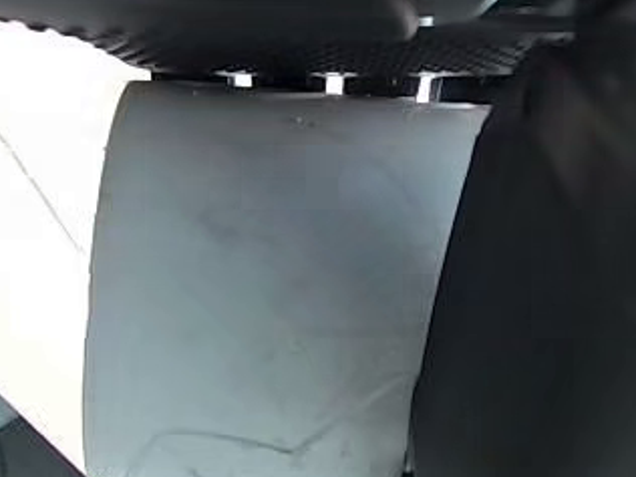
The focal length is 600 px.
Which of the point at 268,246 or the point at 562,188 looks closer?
the point at 562,188

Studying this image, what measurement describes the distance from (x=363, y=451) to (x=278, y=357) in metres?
0.016

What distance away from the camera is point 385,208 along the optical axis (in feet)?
0.243

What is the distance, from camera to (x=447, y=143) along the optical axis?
77mm

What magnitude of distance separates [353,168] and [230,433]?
0.118 ft

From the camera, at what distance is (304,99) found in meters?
0.080

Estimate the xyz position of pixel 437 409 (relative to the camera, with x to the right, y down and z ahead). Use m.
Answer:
(0.013, 0.019, 0.069)

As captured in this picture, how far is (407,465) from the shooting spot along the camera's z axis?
7.7 cm

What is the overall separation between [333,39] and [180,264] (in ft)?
0.105

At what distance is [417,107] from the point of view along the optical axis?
8.1 centimetres

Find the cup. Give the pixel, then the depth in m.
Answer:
(256, 284), 0.072 m

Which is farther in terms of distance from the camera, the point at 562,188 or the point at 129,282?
the point at 129,282

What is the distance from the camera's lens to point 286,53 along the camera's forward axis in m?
0.067

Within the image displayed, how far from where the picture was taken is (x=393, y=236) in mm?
74

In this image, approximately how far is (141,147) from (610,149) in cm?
5.2

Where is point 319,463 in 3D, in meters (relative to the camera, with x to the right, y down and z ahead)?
(0.000, 0.028, 0.077)

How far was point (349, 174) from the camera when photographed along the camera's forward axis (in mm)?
75
